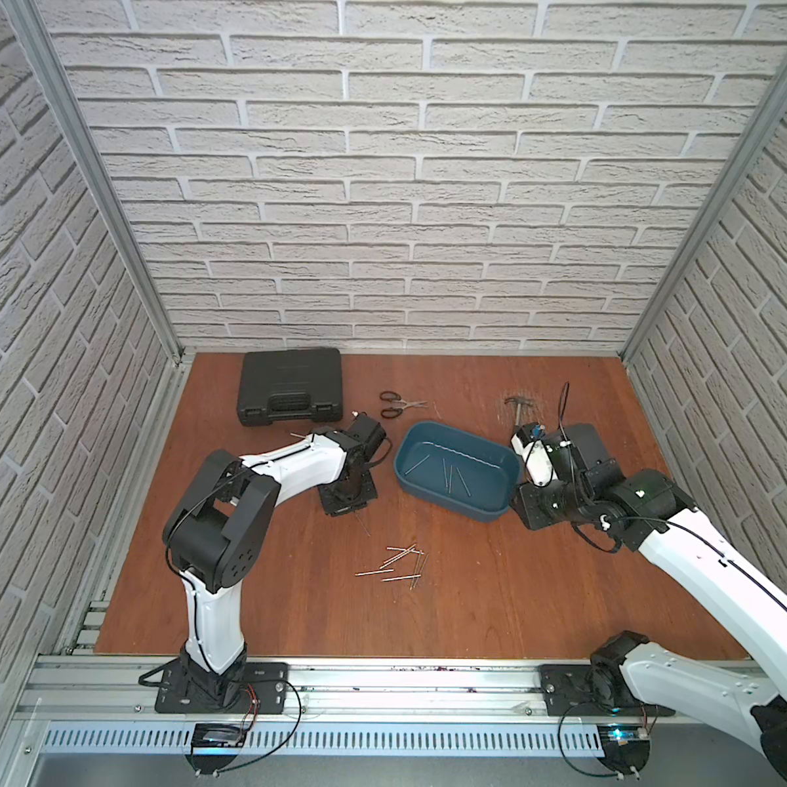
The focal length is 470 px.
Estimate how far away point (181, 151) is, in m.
0.881
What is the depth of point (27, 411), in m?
0.740
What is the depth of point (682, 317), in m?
1.062
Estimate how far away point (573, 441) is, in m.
0.578
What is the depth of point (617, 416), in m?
1.111
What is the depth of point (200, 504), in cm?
52.3
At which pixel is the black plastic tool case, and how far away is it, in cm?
(300, 383), 110.6 cm
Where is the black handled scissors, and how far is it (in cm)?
(391, 396), 114.1 cm
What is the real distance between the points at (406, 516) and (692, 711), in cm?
51.8
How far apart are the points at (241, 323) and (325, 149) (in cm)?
49.4
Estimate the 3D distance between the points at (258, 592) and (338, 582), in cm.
14.4
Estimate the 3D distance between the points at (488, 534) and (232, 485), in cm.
55.9
